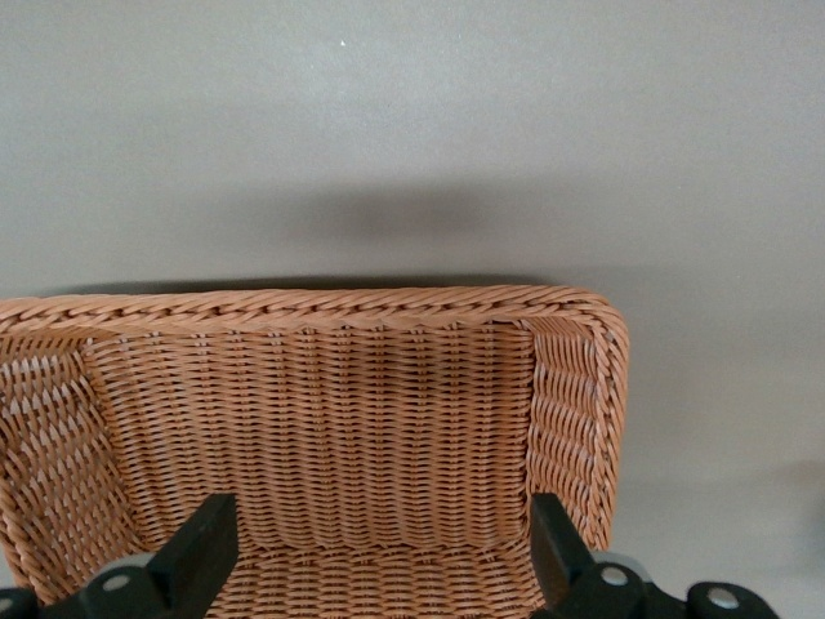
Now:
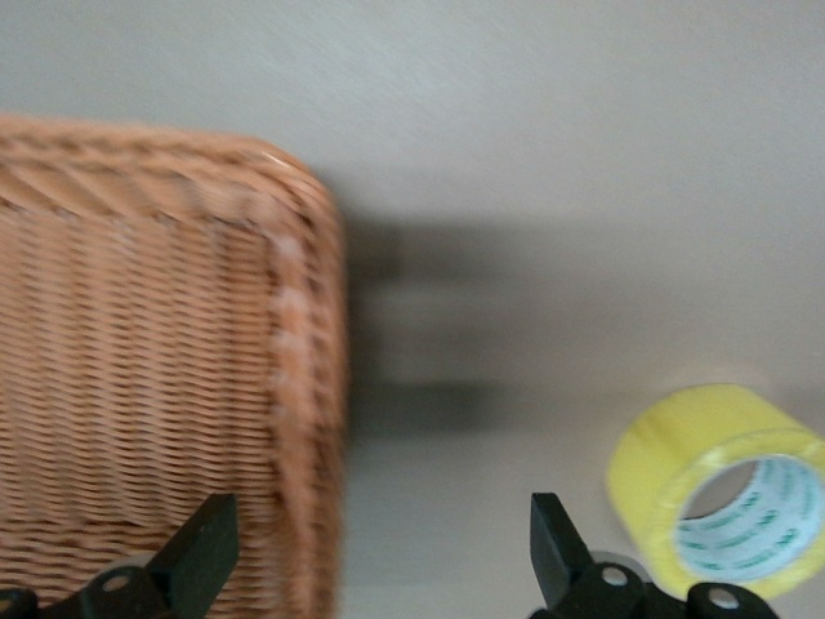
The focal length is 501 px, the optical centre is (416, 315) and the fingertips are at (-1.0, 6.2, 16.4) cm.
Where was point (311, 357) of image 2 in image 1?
[604, 427]
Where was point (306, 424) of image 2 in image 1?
[595, 473]
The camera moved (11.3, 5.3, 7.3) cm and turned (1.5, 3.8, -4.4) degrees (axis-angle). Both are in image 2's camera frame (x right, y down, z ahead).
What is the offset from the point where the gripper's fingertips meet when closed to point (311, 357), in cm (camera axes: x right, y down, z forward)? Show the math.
Match in image 1: (604, 427)
Lens distortion: small
Without the rotation = (604, 427) rotated by (-1.5, -3.8, 4.4) degrees = (559, 451)
Shift in x = 559 - 311 = 248 px
Pixels from centre = 559 - 416 = 143 px
Depth = (focal length × move right - pixels from centre × move ahead) / shift = (501 × 11.3 - 143 × 7.3) / 248 = (5661.3 - 1043.9) / 248 = 4617.4 / 248 = 18.6 cm
Right of the camera = (x - centre x) × depth / focal length = (311 - 416) × 18.6 / 501 = -3.9 cm
Down from the camera = (y - centre y) × depth / focal length = (357 - 315) × 18.6 / 501 = 1.6 cm
From the fingertips = (right, down, depth) - fingertips = (-3.9, 1.6, 18.6) - (-1.0, 6.2, 16.4) = (-2.9, -4.6, 2.2) cm
Between the fingers? no
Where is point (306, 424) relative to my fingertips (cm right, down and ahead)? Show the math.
Match in image 1: (595, 473)
Lens distortion: small
Without the rotation = (595, 473) rotated by (-1.5, -3.8, 4.4) degrees = (547, 496)
Shift in x = 547 - 306 = 241 px
Pixels from centre = 547 - 416 = 131 px
Depth = (focal length × move right - pixels from centre × move ahead) / shift = (501 × 11.3 - 131 × 7.3) / 241 = (5661.3 - 956.3) / 241 = 4705 / 241 = 19.5 cm
Right of the camera = (x - centre x) × depth / focal length = (306 - 416) × 19.5 / 501 = -4.3 cm
Down from the camera = (y - centre y) × depth / focal length = (424 - 315) × 19.5 / 501 = 4.2 cm
From the fingertips = (right, down, depth) - fingertips = (-4.3, 4.2, 19.5) - (-1.0, 6.2, 16.4) = (-3.3, -2.0, 3.1) cm
Between the fingers? no
